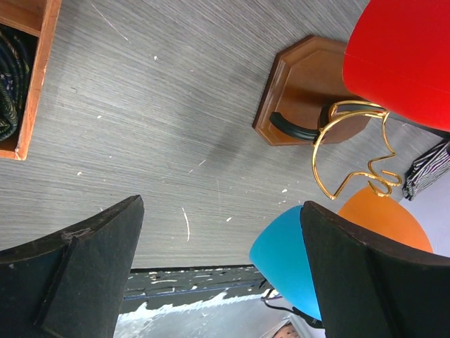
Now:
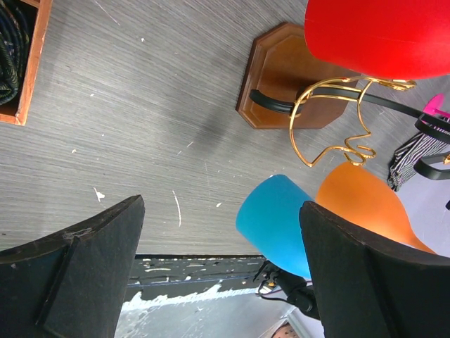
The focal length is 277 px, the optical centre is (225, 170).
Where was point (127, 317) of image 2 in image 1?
[132, 326]
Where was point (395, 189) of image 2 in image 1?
[410, 199]
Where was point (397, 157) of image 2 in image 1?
[415, 167]
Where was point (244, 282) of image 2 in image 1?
[250, 289]
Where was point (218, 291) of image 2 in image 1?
[223, 298]
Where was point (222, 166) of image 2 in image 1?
[235, 182]
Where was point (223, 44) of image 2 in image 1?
[243, 59]
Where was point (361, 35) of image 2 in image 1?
[414, 83]
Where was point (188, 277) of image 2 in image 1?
[194, 287]
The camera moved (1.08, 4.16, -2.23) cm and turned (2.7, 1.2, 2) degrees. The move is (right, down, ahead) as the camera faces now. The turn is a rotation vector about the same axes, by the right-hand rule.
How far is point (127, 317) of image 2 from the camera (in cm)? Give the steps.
Same point in image 1: (132, 326)
Lens distortion: small
Corrected for the turn = (132, 326) rotated by (-2.7, -1.2, -2) degrees = (129, 348)
Shift in y = 348 - 317 = 31 px
Pixels from centre = 348 - 170 = 178 px
Depth = (focal length × move down - pixels from centre × move ahead) / shift = (277 × 4.16 - 178 × (-2.23)) / 31 = (1152.32 - (-396.94)) / 31 = 1549.26 / 31 = 50.0 cm
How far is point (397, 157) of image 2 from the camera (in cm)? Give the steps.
Same point in image 1: (415, 167)
Lens distortion: small
Corrected for the turn = (415, 167) rotated by (-2.7, -1.2, -2) degrees = (407, 174)
Shift in y = 174 - 157 = 17 px
Pixels from centre = 174 - 170 = 4 px
Depth = (focal length × move down - pixels from centre × move ahead) / shift = (277 × 4.16 - 4 × (-2.23)) / 17 = (1152.32 - (-8.92)) / 17 = 1161.24 / 17 = 68.3 cm
